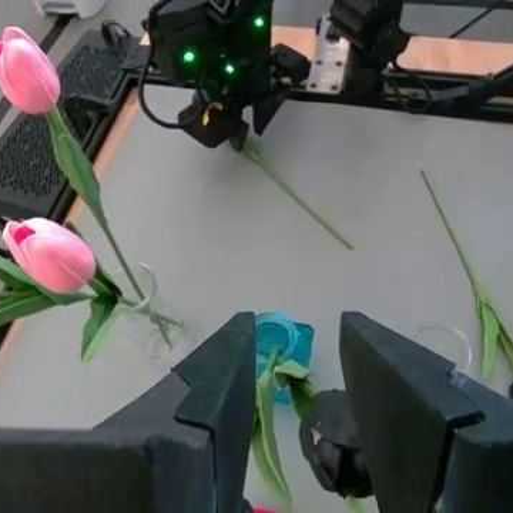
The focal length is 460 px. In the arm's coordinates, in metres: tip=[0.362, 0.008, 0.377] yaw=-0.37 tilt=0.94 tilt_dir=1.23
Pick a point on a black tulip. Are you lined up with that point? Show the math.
Black tulip: at (331, 445)
Where the gripper would land if lowered straight down: (286, 511)
Offset right in the image ≈ 0.012 m
Offset up in the image ≈ -0.009 m (measured in the arm's xy plane; from this camera angle, the point appears above the landing spot)
Image right, in the arm's axes = (cos(yaw), sin(yaw)) = (cos(-0.37), sin(-0.37)) = (0.932, -0.362)
Image up, in the arm's axes = (-sin(yaw), cos(yaw)) = (0.362, 0.932)
Move = offset right × image right + offset up × image up = 0.012 × (0.932, -0.362) + (-0.009) × (0.362, 0.932) = (0.008, -0.013) m
Goal = tip + move = (0.362, 0.008) + (0.008, -0.013) = (0.370, -0.005) m
Length of the move = √(0.008² + (-0.013)²) = 0.015 m
Lined up (within 0.02 m)? 0.015 < 0.02, so yes
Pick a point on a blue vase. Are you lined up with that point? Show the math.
Blue vase: at (277, 339)
Where the gripper would land if lowered straight down: (286, 511)
Offset right in the image ≈ -0.006 m
Offset up in the image ≈ 0.115 m
Image right, in the arm's axes = (cos(yaw), sin(yaw)) = (cos(-0.37), sin(-0.37)) = (0.932, -0.362)
Image up, in the arm's axes = (-sin(yaw), cos(yaw)) = (0.362, 0.932)
Move = offset right × image right + offset up × image up = -0.006 × (0.932, -0.362) + 0.115 × (0.362, 0.932) = (0.036, 0.109) m
Goal = tip + move = (0.362, 0.008) + (0.036, 0.109) = (0.398, 0.117) m
Length of the move = √(0.036² + 0.109²) = 0.115 m
Lined up (within 0.02 m)? 0.115 ≥ 0.02, so no
